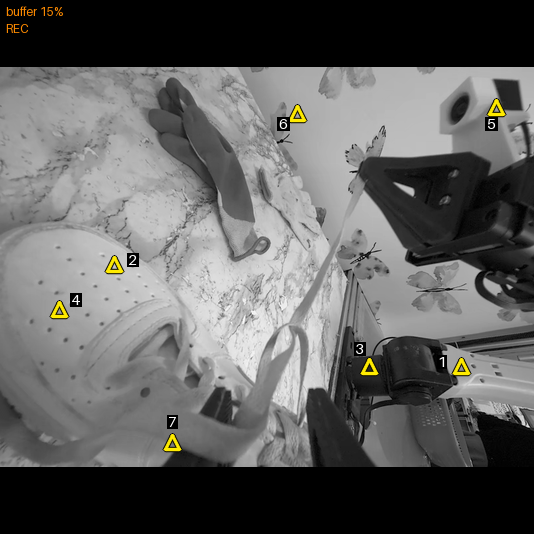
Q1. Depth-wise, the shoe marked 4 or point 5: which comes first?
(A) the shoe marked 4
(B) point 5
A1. A

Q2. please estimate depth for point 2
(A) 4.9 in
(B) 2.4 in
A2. A

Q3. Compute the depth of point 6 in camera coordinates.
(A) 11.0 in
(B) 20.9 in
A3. B

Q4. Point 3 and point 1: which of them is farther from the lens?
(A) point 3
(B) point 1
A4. A

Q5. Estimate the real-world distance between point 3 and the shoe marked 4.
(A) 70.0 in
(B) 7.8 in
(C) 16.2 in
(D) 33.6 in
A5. C

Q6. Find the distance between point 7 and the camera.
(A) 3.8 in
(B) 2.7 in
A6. B

